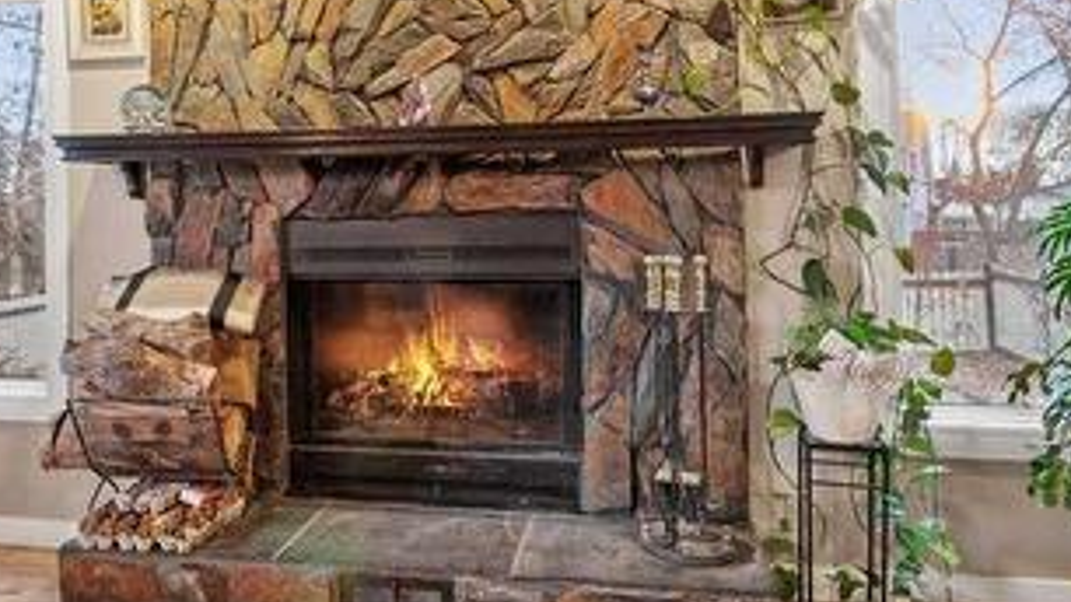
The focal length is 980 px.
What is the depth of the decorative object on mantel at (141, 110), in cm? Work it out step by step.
Opposite edges: (118, 107), (168, 107)
True span ≈ 16.2 cm
Span in the image = 168 - 118 = 50 px
Distance = focal length × true span / span in the image = 980 × 16.2 / 50 = 317.5 cm
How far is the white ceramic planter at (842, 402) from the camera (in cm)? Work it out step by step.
Opposite edges: (796, 404), (884, 404)
True span ≈ 22.7 cm
Span in the image = 884 - 796 = 88 px
Distance = focal length × true span / span in the image = 980 × 22.7 / 88 = 252.8 cm
